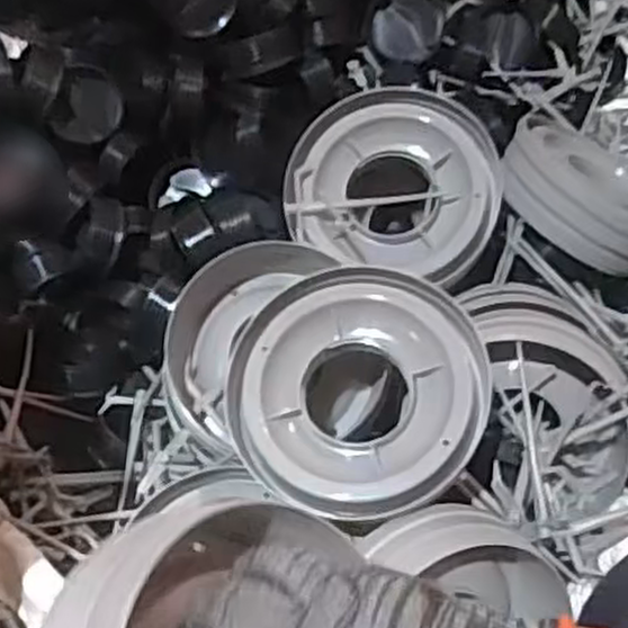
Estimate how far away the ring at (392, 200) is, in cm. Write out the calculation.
Edges: (283, 188), (504, 188)
True size ≈ 17.1 cm
Size in the image = 504 - 283 = 221 px
Focal length ≈ 890 px
Distance = focal length * true size / size in the image = 890 * 17.1 / 221 = 68.9 cm
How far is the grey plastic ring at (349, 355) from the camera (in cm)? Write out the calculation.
Edges: (226, 395), (491, 395)
True size ≈ 17.1 cm
Size in the image = 491 - 226 = 265 px
Distance = focal length * true size / size in the image = 890 * 17.1 / 265 = 57.4 cm
